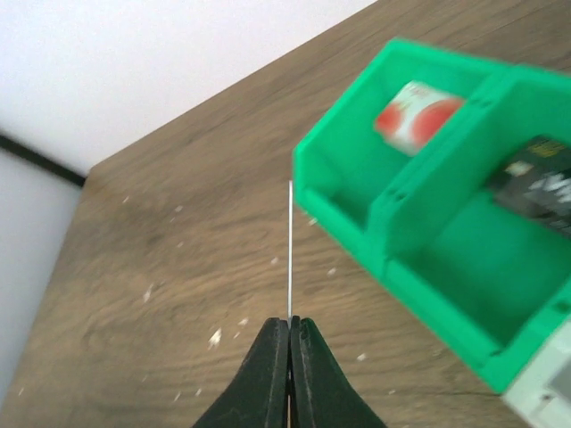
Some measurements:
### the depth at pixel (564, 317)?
173 millimetres

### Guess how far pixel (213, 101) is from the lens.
644 millimetres

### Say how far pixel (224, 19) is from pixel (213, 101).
152 millimetres

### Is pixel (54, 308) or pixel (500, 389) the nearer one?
pixel (500, 389)

